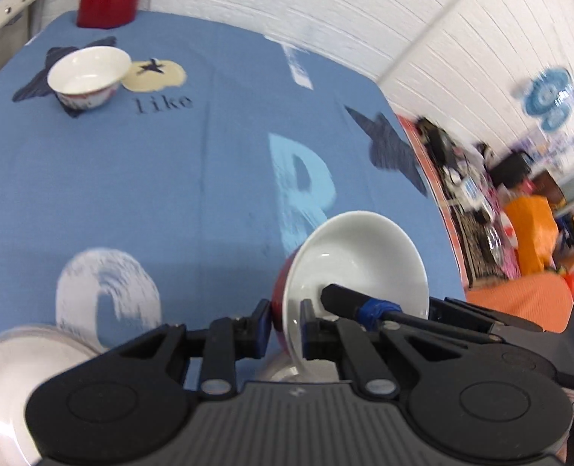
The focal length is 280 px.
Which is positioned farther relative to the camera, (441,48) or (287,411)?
(441,48)

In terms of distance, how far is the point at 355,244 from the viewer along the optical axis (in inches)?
6.93

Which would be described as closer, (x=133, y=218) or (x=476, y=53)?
(x=133, y=218)

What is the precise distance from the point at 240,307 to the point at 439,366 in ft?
0.711

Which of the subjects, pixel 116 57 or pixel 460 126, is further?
pixel 460 126

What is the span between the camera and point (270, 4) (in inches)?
18.99

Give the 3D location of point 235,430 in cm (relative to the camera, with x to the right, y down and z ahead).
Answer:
(-1.1, 4.0, 4.6)

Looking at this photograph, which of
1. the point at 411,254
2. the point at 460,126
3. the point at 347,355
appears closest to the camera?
the point at 347,355

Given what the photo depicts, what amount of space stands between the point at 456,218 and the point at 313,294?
0.722 metres

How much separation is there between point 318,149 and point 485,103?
0.857 meters

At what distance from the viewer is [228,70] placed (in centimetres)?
42.0

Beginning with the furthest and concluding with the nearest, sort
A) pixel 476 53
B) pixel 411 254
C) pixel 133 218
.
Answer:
pixel 476 53
pixel 133 218
pixel 411 254

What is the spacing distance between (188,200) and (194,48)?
336 mm

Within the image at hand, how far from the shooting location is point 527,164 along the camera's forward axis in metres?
1.003

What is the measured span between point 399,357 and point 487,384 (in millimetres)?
30

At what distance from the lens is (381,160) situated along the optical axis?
0.491 m

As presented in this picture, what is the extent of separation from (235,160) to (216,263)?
0.136 metres

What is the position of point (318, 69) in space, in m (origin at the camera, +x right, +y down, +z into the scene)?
(0.068, -0.374, 0.564)

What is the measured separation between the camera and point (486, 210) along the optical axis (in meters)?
0.816

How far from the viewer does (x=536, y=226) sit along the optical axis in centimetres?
80.4

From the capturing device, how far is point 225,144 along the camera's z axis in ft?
1.117

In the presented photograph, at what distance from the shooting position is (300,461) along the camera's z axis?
0.126 ft

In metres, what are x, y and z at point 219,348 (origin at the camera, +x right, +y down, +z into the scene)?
(-0.021, 0.035, 0.078)
